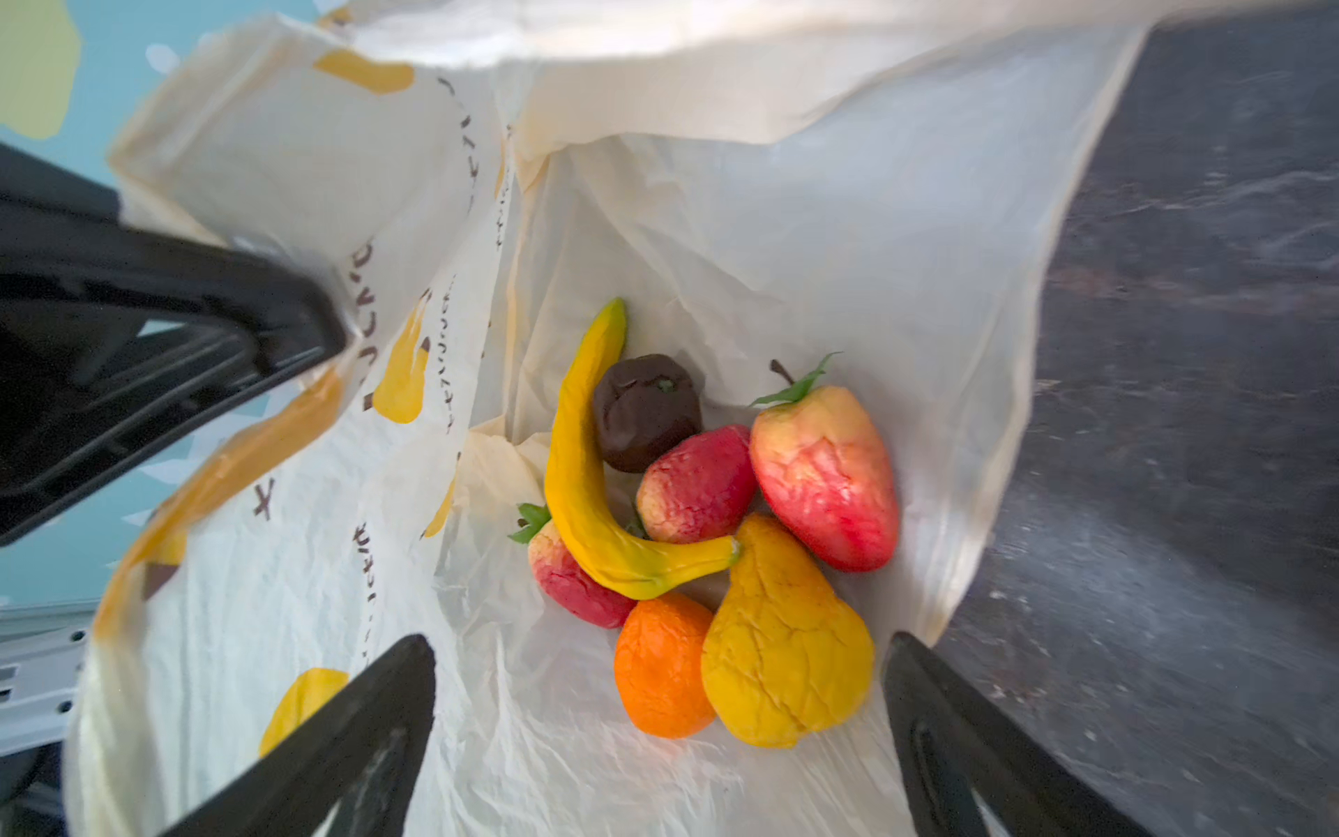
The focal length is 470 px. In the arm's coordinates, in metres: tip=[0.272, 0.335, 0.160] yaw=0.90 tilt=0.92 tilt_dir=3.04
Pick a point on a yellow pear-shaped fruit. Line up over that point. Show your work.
Yellow pear-shaped fruit: pixel (787, 645)
Going straight down, the gripper lands at: (827, 614)
Offset right in the picture: about -0.013 m
Offset up in the picture: about -0.010 m
Picture right, in the arm's axes = (cos(yaw), sin(yaw)) = (cos(0.90), sin(0.90)) = (0.622, 0.783)
Picture up, in the arm's axes = (-sin(yaw), cos(yaw)) = (-0.783, 0.622)
Move = offset right * picture right + offset up * picture up = -0.013 * (0.622, 0.783) + (-0.010) * (-0.783, 0.622) = (0.000, -0.016) m
Target = tip + move = (0.272, 0.335) + (0.000, -0.016) = (0.272, 0.319) m
Distance to move = sqrt(0.000^2 + (-0.016)^2) = 0.016 m
Lined up to begin with (within 0.02 m)? 0.016 < 0.02, so yes
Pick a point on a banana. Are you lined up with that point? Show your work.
Banana: pixel (580, 493)
Going straight down, the gripper lands at: (827, 614)
Offset right in the picture: about -0.117 m
Offset up in the picture: about 0.048 m
Picture right, in the arm's axes = (cos(yaw), sin(yaw)) = (cos(0.90), sin(0.90)) = (0.622, 0.783)
Picture up, in the arm's axes = (-sin(yaw), cos(yaw)) = (-0.783, 0.622)
Move = offset right * picture right + offset up * picture up = -0.117 * (0.622, 0.783) + 0.048 * (-0.783, 0.622) = (-0.110, -0.062) m
Target = tip + move = (0.272, 0.335) + (-0.110, -0.062) = (0.162, 0.273) m
Distance to move = sqrt((-0.110)^2 + (-0.062)^2) = 0.126 m
Lined up (within 0.02 m)? 0.126 >= 0.02, so no
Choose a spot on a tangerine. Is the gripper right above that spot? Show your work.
Tangerine: pixel (662, 667)
Going straight down, the gripper lands at: (827, 614)
Offset right in the picture: about -0.080 m
Offset up in the picture: about -0.028 m
Picture right, in the arm's axes = (cos(yaw), sin(yaw)) = (cos(0.90), sin(0.90)) = (0.622, 0.783)
Picture up, in the arm's axes = (-sin(yaw), cos(yaw)) = (-0.783, 0.622)
Move = offset right * picture right + offset up * picture up = -0.080 * (0.622, 0.783) + (-0.028) * (-0.783, 0.622) = (-0.028, -0.080) m
Target = tip + move = (0.272, 0.335) + (-0.028, -0.080) = (0.244, 0.255) m
Distance to move = sqrt((-0.028)^2 + (-0.080)^2) = 0.085 m
Lined up (within 0.02 m)? 0.085 >= 0.02, so no
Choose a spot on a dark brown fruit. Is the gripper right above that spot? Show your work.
Dark brown fruit: pixel (645, 409)
Going straight down, the gripper lands at: (827, 614)
Offset right in the picture: about -0.082 m
Offset up in the picture: about 0.088 m
Picture right, in the arm's axes = (cos(yaw), sin(yaw)) = (cos(0.90), sin(0.90)) = (0.622, 0.783)
Picture up, in the arm's axes = (-sin(yaw), cos(yaw)) = (-0.783, 0.622)
Move = offset right * picture right + offset up * picture up = -0.082 * (0.622, 0.783) + 0.088 * (-0.783, 0.622) = (-0.120, -0.009) m
Target = tip + move = (0.272, 0.335) + (-0.120, -0.009) = (0.152, 0.326) m
Distance to move = sqrt((-0.120)^2 + (-0.009)^2) = 0.120 m
Lined up (within 0.02 m)? 0.120 >= 0.02, so no
